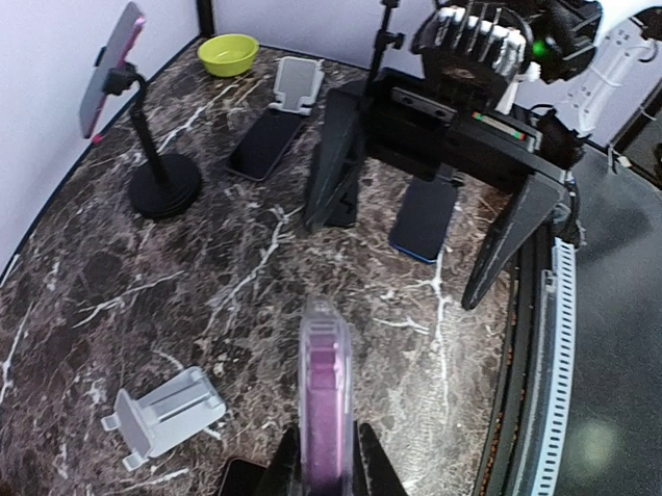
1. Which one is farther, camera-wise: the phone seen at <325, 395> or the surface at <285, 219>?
The surface at <285, 219>
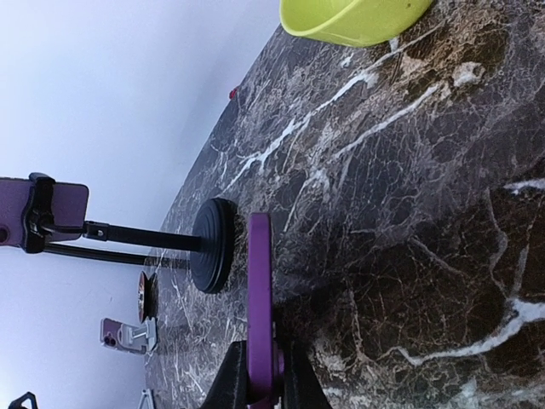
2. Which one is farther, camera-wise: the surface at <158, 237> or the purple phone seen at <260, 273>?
The surface at <158, 237>
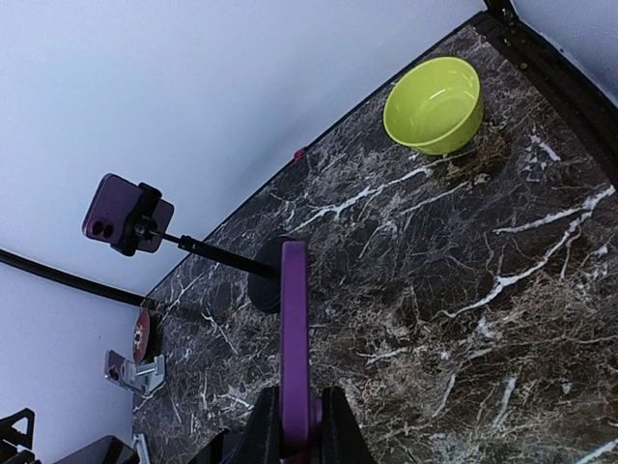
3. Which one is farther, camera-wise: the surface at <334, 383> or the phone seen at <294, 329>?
The surface at <334, 383>
